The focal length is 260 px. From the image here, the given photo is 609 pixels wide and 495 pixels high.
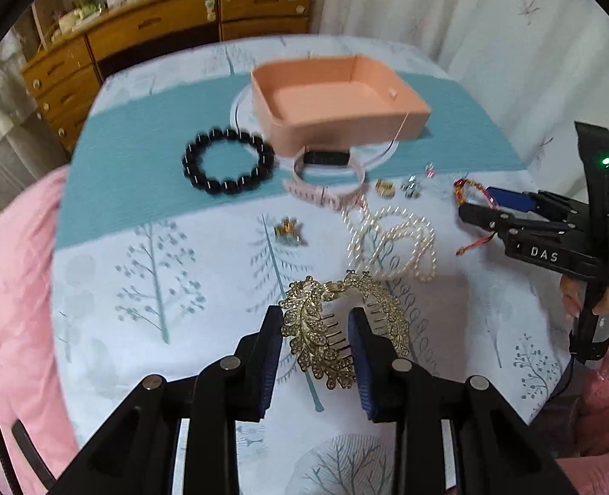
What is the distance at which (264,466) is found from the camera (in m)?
0.146

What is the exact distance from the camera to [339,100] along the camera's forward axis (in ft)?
0.989

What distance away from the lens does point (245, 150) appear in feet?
0.837

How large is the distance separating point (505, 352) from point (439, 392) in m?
0.227

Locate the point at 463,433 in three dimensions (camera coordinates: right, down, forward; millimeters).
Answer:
(45, 53, 49)

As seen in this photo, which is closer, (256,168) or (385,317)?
(385,317)

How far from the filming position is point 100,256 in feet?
0.640

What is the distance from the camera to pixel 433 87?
364mm

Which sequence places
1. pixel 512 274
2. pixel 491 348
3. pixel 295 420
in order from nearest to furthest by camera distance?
pixel 295 420, pixel 491 348, pixel 512 274

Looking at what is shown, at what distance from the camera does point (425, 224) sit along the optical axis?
0.788 feet

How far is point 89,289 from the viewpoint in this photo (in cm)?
18.2

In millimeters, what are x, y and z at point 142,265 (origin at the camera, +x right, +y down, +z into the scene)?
(-143, 16, 198)

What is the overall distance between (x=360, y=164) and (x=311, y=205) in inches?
2.75

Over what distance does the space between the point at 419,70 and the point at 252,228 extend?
451 millimetres

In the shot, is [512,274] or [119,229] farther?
[512,274]

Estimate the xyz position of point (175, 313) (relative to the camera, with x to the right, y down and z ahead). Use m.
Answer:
(-0.103, 0.052, 0.186)

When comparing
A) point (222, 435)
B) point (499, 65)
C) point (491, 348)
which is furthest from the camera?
point (499, 65)

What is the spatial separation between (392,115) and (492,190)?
0.136 meters

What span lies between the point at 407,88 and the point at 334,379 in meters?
0.321

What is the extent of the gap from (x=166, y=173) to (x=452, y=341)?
32.2 centimetres

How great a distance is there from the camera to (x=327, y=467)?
149 mm

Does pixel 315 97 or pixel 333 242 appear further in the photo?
pixel 315 97

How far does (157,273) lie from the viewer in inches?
7.75
